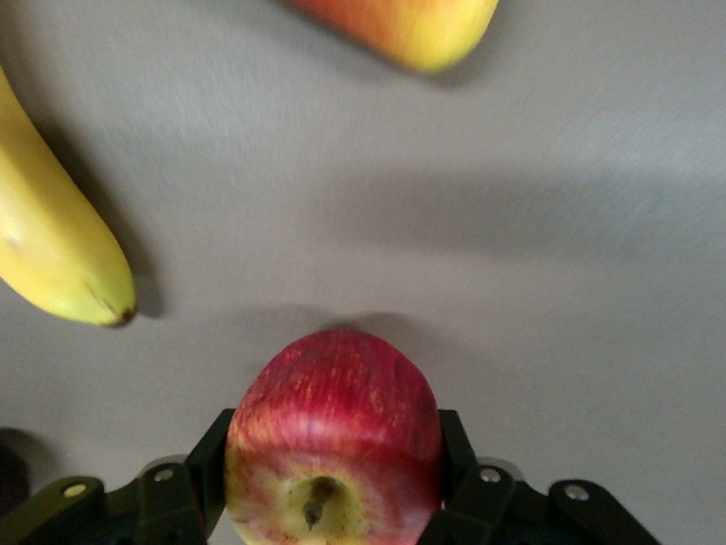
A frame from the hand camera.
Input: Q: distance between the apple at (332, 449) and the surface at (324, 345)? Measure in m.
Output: 0.042 m
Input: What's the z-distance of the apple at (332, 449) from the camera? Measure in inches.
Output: 4.5 in
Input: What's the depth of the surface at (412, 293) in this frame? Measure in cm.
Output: 18.1 cm
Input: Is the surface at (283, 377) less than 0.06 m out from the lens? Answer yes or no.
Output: No
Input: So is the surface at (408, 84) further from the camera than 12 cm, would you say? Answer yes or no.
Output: Yes
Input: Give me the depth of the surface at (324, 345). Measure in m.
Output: 0.151 m
